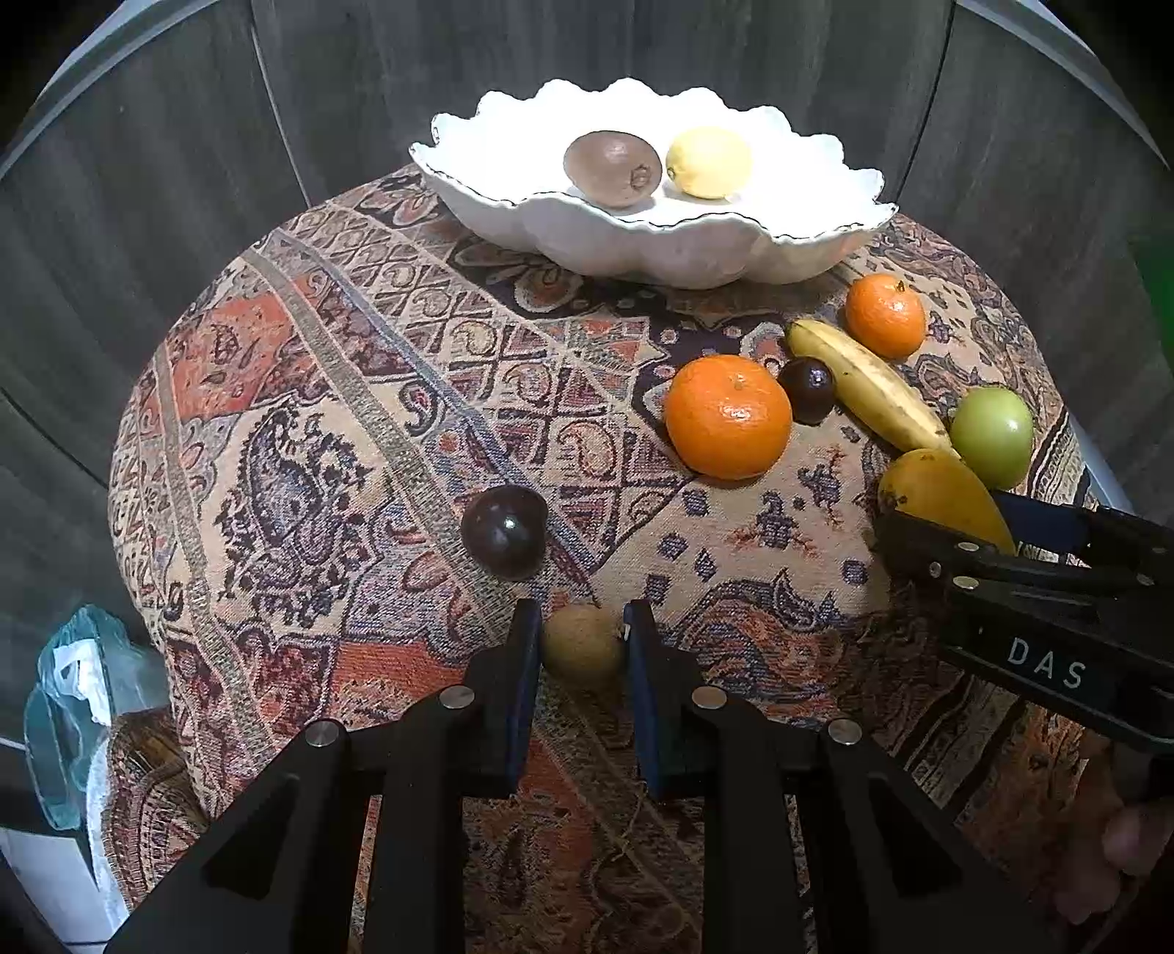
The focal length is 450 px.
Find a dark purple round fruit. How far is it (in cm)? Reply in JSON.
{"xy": [503, 525], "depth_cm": 13.2}
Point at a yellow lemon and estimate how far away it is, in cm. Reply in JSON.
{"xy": [706, 160], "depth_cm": 21.8}
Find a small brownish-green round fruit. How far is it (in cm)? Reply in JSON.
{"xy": [580, 634], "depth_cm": 10.6}
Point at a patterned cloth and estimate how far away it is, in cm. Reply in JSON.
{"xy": [376, 365], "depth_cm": 18.9}
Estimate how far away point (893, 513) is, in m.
0.13
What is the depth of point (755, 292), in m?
0.21
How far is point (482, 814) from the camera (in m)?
0.11
